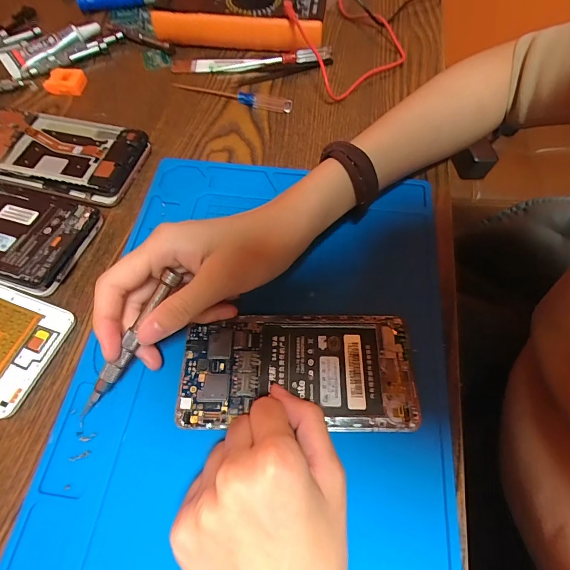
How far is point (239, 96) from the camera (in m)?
0.34
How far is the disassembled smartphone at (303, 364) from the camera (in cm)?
21.7
